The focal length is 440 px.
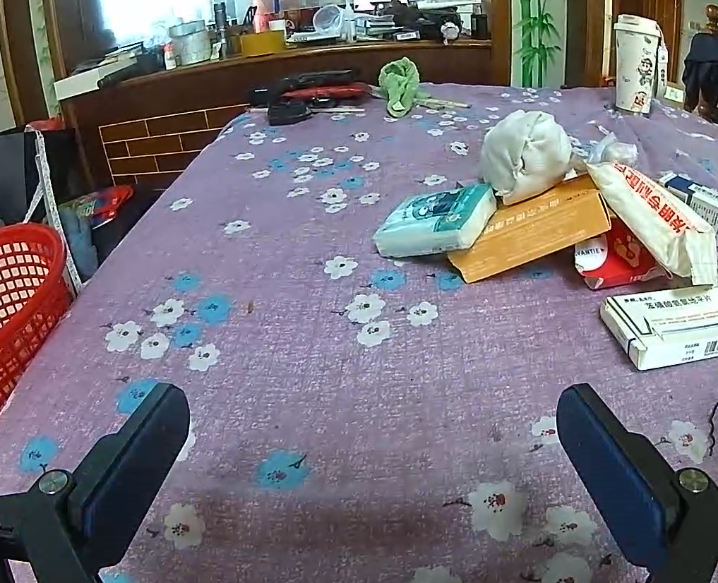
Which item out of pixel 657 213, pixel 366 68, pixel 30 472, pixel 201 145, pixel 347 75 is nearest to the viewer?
pixel 30 472

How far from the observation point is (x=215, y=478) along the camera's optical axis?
0.170 m

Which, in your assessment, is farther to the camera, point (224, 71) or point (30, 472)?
point (224, 71)

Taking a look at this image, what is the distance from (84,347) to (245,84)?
854 mm

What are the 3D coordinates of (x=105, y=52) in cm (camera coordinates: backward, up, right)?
(-103.8, 72.8, -80.7)

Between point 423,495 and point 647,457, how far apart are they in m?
0.106

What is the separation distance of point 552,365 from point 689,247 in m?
0.114

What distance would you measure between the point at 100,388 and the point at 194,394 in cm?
6.0

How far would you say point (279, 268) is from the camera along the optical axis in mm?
299

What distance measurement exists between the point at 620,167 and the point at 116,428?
1.042 ft

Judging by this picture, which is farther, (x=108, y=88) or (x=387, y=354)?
(x=108, y=88)

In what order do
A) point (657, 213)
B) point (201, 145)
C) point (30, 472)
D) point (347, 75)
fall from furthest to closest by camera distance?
point (201, 145)
point (347, 75)
point (657, 213)
point (30, 472)

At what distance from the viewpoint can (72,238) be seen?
0.850 metres

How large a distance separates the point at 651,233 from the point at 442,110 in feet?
1.633

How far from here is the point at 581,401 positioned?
9.4 cm

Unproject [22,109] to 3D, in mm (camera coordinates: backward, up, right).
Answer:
(-1024, 574, -1134)

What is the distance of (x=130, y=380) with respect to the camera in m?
0.218

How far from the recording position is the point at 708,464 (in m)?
0.138

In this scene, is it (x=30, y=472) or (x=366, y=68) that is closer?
(x=30, y=472)

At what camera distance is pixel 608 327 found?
8.80 inches

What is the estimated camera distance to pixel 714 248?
20.1 cm

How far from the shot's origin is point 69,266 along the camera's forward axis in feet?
2.548

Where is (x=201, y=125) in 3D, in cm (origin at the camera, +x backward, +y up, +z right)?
(-98.3, 41.1, -40.0)
